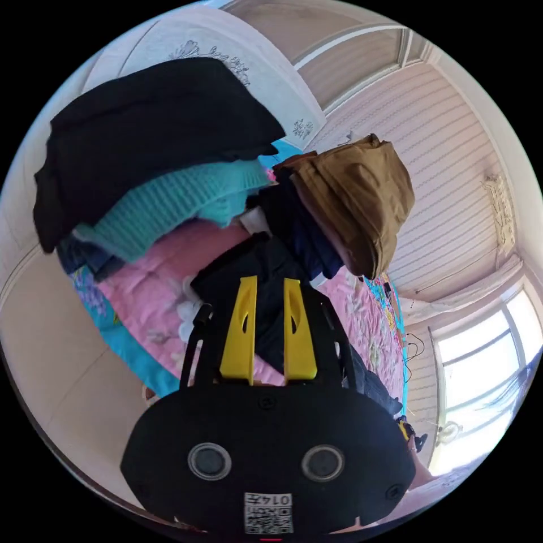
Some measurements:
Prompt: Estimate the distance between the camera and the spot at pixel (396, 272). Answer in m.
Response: 1.731 m.

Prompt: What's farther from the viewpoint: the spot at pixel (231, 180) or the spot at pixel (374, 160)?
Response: The spot at pixel (374, 160).

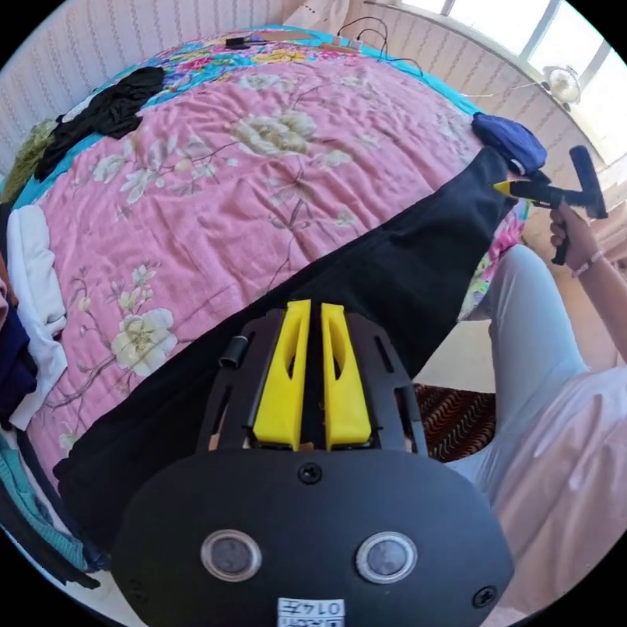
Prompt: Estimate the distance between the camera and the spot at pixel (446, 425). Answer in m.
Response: 0.404 m.

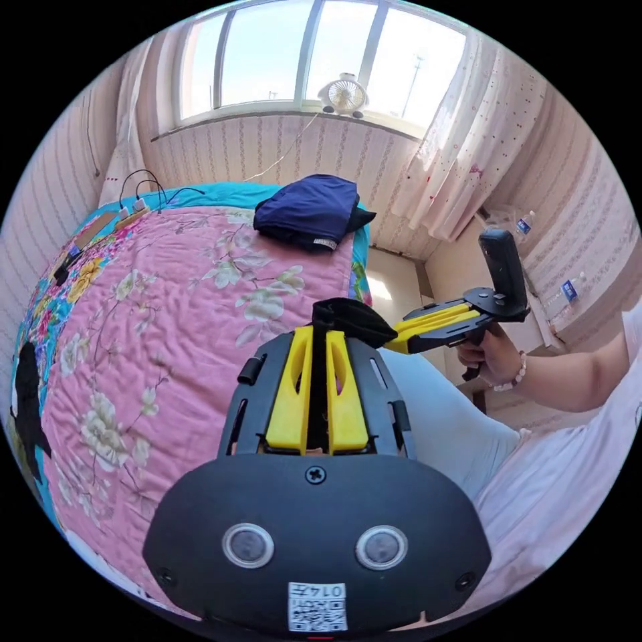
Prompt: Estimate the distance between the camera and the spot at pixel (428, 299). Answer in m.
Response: 1.285 m.

